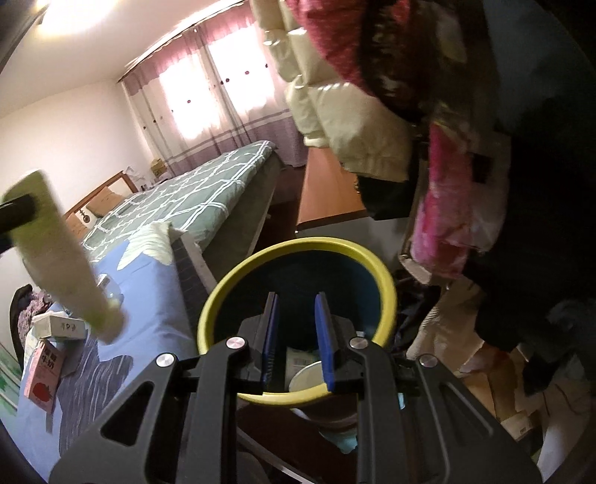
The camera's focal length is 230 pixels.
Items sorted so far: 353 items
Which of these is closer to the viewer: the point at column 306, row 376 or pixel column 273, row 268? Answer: Pretty sure it's the point at column 306, row 376.
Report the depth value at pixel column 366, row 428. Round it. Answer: It's about 4 cm away.
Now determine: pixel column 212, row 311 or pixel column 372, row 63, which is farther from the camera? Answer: Pixel column 212, row 311 is more distant.
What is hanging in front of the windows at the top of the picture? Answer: Those are curtains.
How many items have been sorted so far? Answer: So far, 353 items have been sorted.
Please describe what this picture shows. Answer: The picture shows a cluttered bedroom seen from behind a pair of dark gripper jaws, with a yellow-rimmed bin in front of them, beds on the left and hanging clothes on the right.
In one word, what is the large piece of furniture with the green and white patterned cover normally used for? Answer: Sleeping
